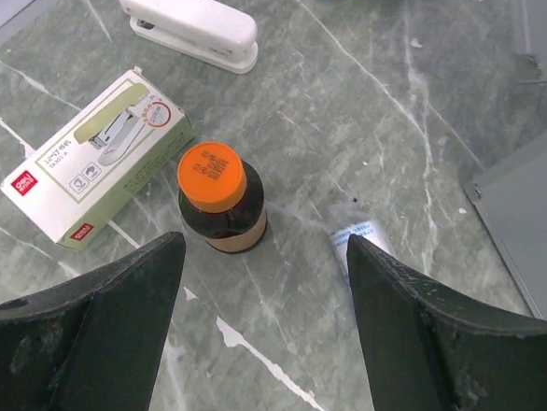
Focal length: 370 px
1. So which is further, point (87, 24) or point (131, 199)?
point (87, 24)
2. From where this photo was taken, how far away is point (169, 63)?
28.5 centimeters
3. What is the Euclidean distance between point (322, 156) and point (407, 364)?
19.3 centimeters
4. Less than 13 centimeters between the lens and point (407, 364)? (yes/no)
yes
5. How far is point (444, 19) to point (169, 63)?
22.9 centimeters
6. the depth at point (79, 155)?
22.5 centimeters
